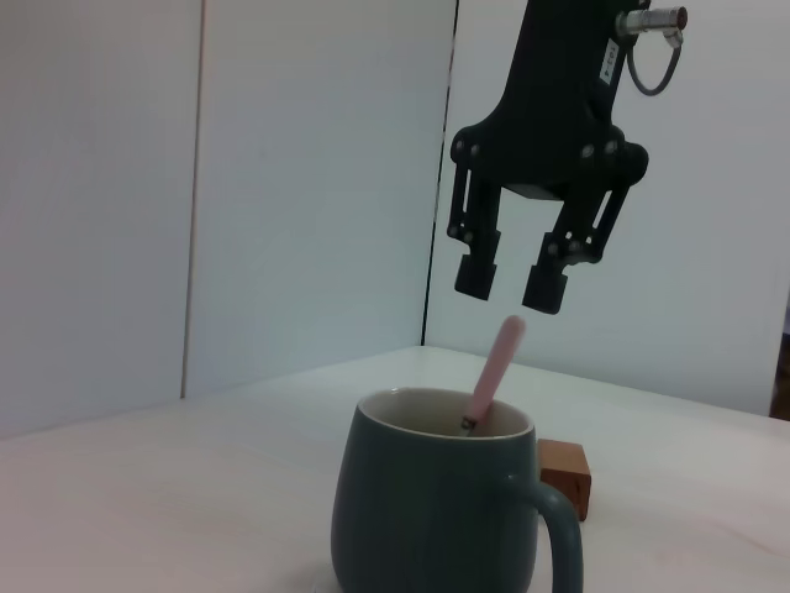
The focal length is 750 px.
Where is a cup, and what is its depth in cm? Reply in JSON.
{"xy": [437, 507], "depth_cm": 29.3}
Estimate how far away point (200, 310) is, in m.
0.617
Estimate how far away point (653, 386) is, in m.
0.838
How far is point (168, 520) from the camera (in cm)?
39.9
